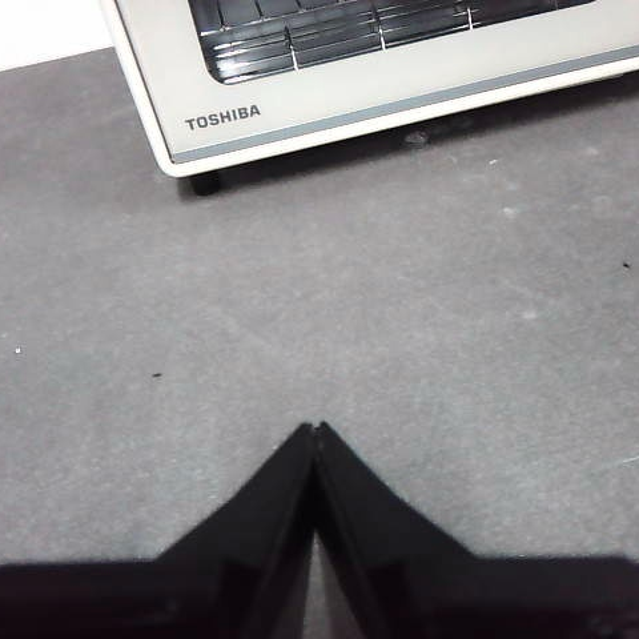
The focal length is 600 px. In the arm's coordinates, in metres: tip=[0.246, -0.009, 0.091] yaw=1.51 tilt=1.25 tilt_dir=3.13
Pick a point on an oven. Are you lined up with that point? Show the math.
Oven: at (410, 67)
Where the gripper would land, going straight down: below the picture
Gap right in the picture ~ 0.054 m
Gap up in the picture ~ 0.282 m
Picture right, in the arm's axes = (cos(yaw), sin(yaw)) = (cos(1.51), sin(1.51)) = (0.061, 0.998)
Picture up, in the arm's axes = (-sin(yaw), cos(yaw)) = (-0.998, 0.061)
Move = gap right * picture right + gap up * picture up = 0.054 * (0.061, 0.998) + 0.282 * (-0.998, 0.061) = (-0.278, 0.071) m
New position = tip + move = (0.246, -0.009) + (-0.278, 0.071) = (-0.032, 0.062) m
Length of the move = sqrt((-0.278)**2 + 0.071**2) = 0.287 m
Lined up (within 0.02 m)? 0.287 >= 0.02, so no
